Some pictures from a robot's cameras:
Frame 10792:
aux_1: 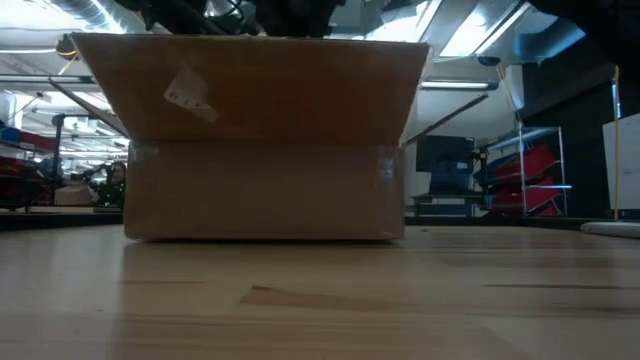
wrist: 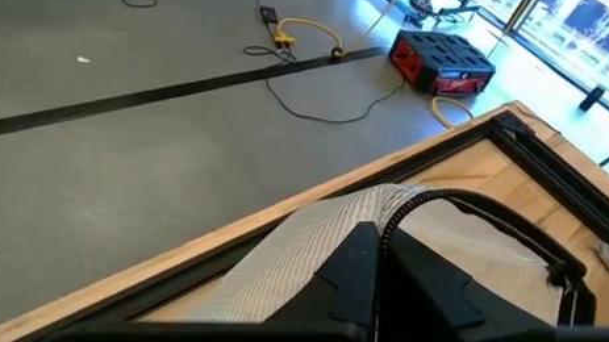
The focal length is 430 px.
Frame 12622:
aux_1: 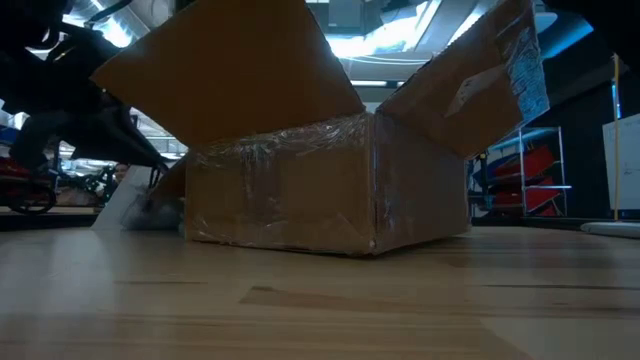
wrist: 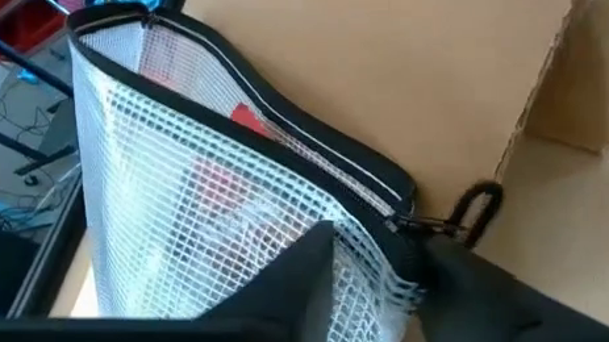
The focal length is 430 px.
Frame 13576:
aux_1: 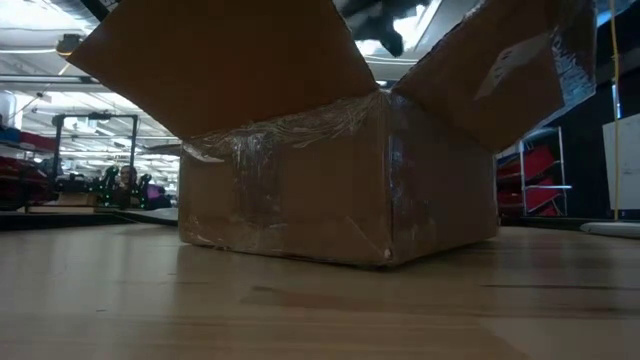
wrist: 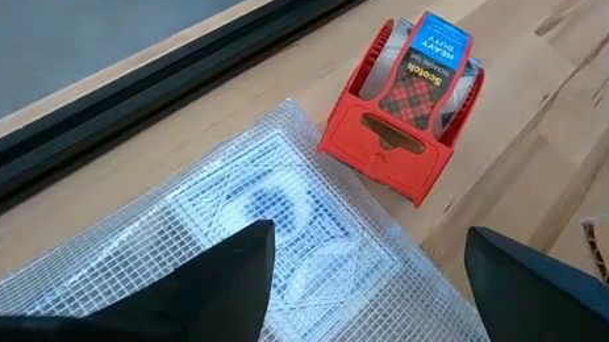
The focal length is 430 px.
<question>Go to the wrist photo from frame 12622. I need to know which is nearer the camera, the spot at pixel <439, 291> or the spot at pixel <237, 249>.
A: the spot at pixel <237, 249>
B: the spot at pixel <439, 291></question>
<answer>B</answer>
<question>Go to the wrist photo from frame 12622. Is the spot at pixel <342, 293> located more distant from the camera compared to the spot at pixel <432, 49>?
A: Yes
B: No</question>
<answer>B</answer>
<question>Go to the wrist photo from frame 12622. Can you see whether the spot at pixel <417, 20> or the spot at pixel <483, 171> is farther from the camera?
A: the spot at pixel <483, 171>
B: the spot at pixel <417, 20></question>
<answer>B</answer>
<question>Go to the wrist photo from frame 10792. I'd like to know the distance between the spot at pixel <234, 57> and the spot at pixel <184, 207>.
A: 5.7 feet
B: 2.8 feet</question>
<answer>B</answer>
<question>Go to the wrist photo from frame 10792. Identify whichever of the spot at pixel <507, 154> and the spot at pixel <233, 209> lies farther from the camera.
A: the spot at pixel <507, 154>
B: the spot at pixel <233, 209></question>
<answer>B</answer>
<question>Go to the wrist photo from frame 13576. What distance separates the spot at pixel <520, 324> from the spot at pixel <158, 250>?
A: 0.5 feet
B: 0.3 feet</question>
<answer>A</answer>
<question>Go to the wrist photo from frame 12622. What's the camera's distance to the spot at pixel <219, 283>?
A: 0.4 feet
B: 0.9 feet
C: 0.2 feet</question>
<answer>A</answer>
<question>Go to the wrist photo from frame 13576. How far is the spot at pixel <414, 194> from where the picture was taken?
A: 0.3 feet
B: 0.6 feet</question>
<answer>B</answer>
